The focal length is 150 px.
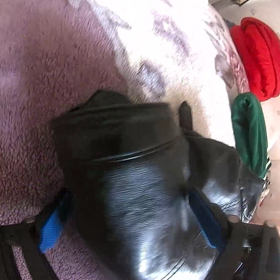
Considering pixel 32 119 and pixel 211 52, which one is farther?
pixel 211 52

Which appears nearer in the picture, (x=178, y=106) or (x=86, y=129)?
(x=86, y=129)

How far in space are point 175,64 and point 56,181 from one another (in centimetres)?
23.5

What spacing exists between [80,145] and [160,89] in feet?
0.46

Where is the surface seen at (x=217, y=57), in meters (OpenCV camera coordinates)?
(0.249, -0.262, 0.379)

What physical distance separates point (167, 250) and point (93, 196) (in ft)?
0.28

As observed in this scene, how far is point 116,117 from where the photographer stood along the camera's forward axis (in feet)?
0.32

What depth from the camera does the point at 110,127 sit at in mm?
95

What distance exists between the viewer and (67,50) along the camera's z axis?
11.8 centimetres

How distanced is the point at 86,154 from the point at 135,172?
0.04 meters

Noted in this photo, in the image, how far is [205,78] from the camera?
287 mm

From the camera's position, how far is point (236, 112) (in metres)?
0.36

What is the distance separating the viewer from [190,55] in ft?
0.86

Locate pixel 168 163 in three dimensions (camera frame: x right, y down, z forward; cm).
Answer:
(2.2, 1.8, 11.5)

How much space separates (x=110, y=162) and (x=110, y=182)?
0.044 ft

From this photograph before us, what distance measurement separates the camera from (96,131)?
3.70 inches

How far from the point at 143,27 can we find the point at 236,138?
1.231ft

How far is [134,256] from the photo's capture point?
92 mm

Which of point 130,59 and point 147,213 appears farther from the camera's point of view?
point 130,59

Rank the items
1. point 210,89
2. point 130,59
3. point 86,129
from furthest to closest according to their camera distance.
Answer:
point 210,89, point 130,59, point 86,129

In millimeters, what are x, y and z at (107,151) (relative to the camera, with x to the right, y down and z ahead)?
(-21, 8, 95)

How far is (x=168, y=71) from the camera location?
20.9cm

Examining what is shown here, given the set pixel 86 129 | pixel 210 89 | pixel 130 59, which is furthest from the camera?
pixel 210 89
